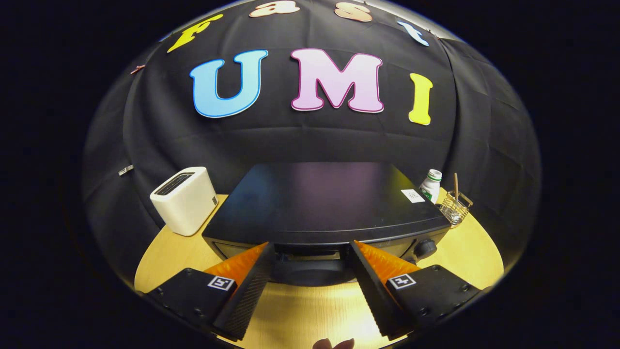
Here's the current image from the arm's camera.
Guess how far the black cloth wall near column 310, row 141 is from the lens. Give it in inches. No need to be exact.

23 inches

Would the white slot toaster near column 184, row 199 be farther from the viewpoint than the round black knob near column 426, row 248?

yes

Which is nearer in depth, the black box-shaped toaster oven near column 319, row 203 or the dark bar handle near column 311, row 273?

the dark bar handle

At what distance from the camera does the small white sticker near column 413, row 195 appear (inches)? No need to be exact.

9 inches

how much further is point column 221, row 107 than point column 212, row 257 from the cam
Give it in inches. No need to be exact.

7 inches

How far away from the viewer does point column 405, row 234 sit (inches)? No need to be exact.

6 inches

point column 418, row 224 or point column 297, row 79 nearer to camera

point column 418, row 224

Estimate the distance that separates the dark bar handle near column 311, row 273 and the black cloth wall near column 310, row 141. Give it in inches. No need to be exact.

21 inches

